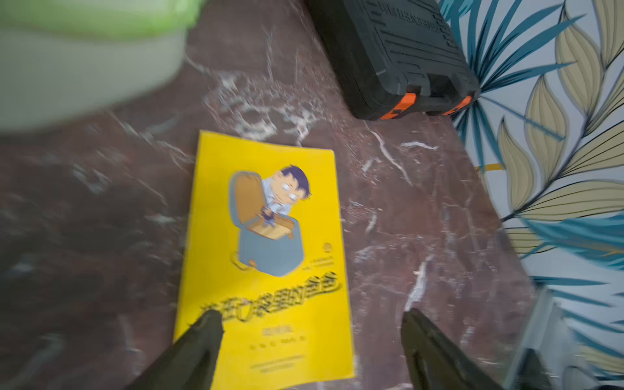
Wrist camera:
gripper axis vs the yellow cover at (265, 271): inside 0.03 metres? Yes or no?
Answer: no
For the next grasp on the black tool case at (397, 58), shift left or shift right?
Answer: right
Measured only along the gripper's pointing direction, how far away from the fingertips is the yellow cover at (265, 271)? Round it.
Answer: 9 centimetres
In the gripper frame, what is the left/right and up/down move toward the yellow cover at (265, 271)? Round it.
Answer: 4 centimetres left, 6 centimetres down
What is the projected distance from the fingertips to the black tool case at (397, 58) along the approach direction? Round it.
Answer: 32 centimetres
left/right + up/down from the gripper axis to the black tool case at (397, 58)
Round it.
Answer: 13 centimetres right, 11 centimetres up
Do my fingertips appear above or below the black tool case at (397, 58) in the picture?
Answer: below
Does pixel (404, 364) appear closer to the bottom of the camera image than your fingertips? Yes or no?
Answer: yes
